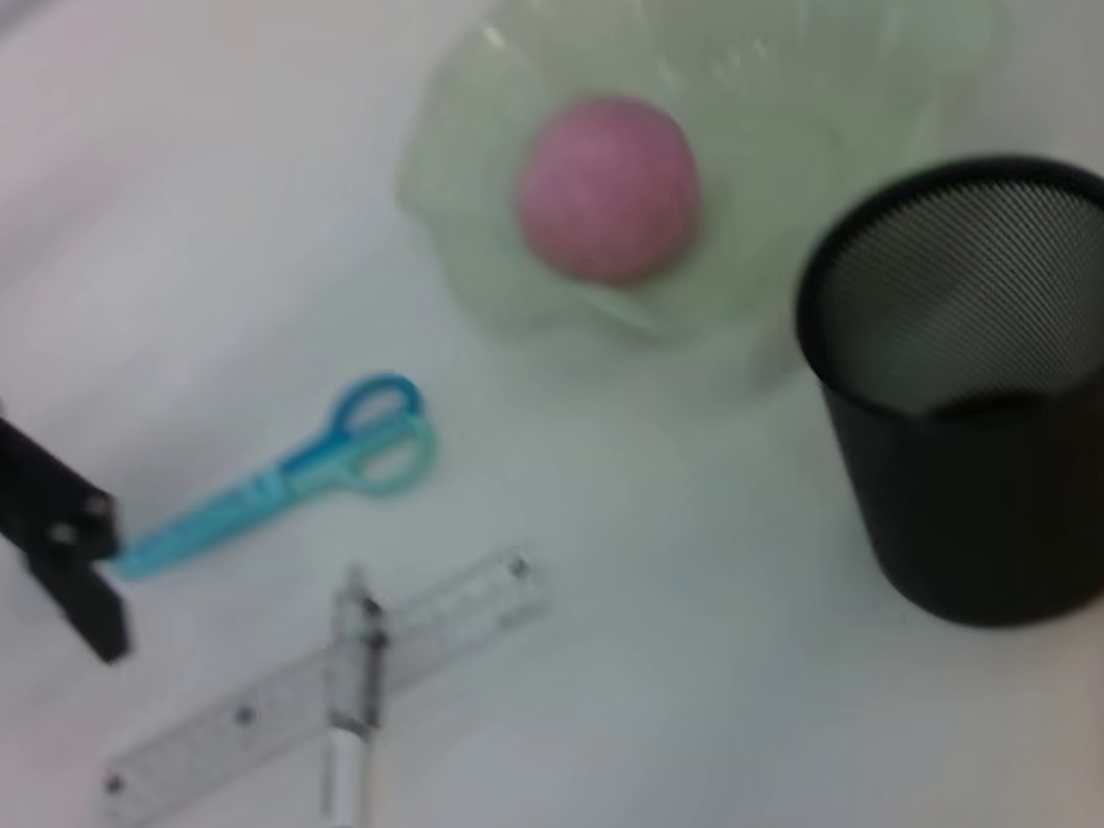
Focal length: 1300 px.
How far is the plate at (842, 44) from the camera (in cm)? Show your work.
Physical size ≈ 19.0 cm
Opposite edges: (402, 155), (936, 155)
Size in the image = 936 − 402 = 534 px
Depth = focal length × physical size ÷ size in the image = 1300 × 19.0 ÷ 534 = 46.3 cm
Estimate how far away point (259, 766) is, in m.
0.405
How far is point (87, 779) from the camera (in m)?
0.421
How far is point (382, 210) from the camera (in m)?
0.550
